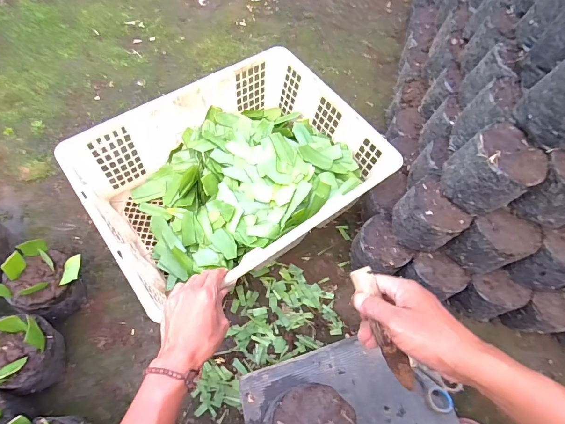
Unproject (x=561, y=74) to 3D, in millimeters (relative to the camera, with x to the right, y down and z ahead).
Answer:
(327, -162, 430)

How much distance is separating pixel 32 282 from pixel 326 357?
44.5cm

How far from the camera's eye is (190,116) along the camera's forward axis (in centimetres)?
66.3

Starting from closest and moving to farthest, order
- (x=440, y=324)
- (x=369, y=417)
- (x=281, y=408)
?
(x=440, y=324) < (x=281, y=408) < (x=369, y=417)

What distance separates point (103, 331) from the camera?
560 millimetres

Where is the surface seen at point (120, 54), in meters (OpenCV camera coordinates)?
(-0.422, -0.408, 0.871)

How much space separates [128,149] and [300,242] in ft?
1.217

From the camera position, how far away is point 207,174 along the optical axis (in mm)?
623

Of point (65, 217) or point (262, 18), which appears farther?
point (262, 18)

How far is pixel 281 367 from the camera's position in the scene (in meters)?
0.486

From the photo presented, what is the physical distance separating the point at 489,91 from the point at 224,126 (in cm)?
44.7

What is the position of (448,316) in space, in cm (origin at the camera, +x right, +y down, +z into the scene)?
(15.6, 9.9, 33.9)

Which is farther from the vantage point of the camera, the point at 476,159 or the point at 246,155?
the point at 246,155

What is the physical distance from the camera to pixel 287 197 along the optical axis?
0.600 m

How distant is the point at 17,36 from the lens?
2.837 feet

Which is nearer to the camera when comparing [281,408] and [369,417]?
[281,408]

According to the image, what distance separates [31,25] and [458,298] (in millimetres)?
1222

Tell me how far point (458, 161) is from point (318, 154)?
0.239 metres

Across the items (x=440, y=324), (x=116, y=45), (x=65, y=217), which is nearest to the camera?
(x=440, y=324)

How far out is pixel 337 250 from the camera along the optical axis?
2.250 feet

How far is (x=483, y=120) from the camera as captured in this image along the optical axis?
0.521m

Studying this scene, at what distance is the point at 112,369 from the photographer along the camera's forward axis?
534 millimetres

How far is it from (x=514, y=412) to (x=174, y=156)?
0.628 metres
